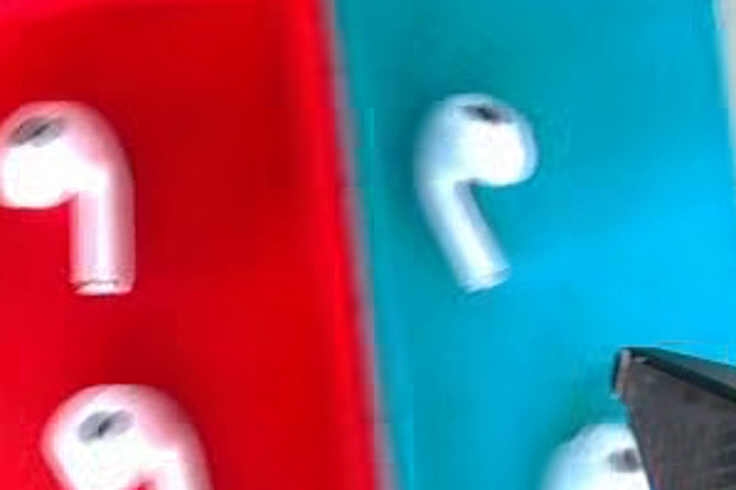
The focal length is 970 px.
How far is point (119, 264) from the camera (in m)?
0.19
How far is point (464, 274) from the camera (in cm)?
19.3
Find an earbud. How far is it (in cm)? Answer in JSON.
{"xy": [55, 151], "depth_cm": 18.4}
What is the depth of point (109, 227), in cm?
18.9
